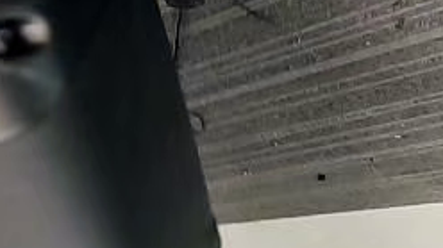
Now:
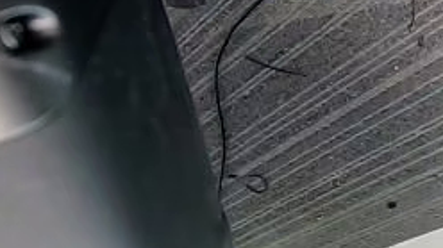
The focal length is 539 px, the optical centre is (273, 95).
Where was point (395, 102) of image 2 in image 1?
[356, 77]
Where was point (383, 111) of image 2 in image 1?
[341, 83]
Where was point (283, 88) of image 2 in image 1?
[249, 32]
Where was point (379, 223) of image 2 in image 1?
[304, 192]
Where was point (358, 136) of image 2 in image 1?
[309, 102]
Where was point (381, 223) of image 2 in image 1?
[306, 193]
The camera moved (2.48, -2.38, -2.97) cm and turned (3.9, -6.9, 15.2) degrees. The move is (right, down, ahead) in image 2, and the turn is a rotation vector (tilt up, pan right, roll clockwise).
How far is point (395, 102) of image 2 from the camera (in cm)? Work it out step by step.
Match in image 1: (356, 77)
Lens distortion: small
With the camera's turn undone = (356, 77) rotated by (-3.9, 6.9, -15.2) degrees = (420, 83)
Parallax in x = 420 - 395 = 25 px
Pixels from centre = 420 - 273 = 147 px
Depth = (focal length · move right - pixels from centre · move ahead) / parallax = (539 · 2.48 - 147 · (-2.97)) / 25 = (1336.72 - (-436.59)) / 25 = 1773.31 / 25 = 70.9 cm
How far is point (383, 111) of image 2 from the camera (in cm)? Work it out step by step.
Match in image 1: (341, 83)
Lens distortion: small
With the camera's turn undone = (341, 83) rotated by (-3.9, 6.9, -15.2) degrees = (407, 93)
Parallax in x = 407 - 383 = 24 px
Pixels from centre = 407 - 273 = 134 px
Depth = (focal length · move right - pixels from centre · move ahead) / parallax = (539 · 2.48 - 134 · (-2.97)) / 24 = (1336.72 - (-397.98)) / 24 = 1734.7 / 24 = 72.3 cm
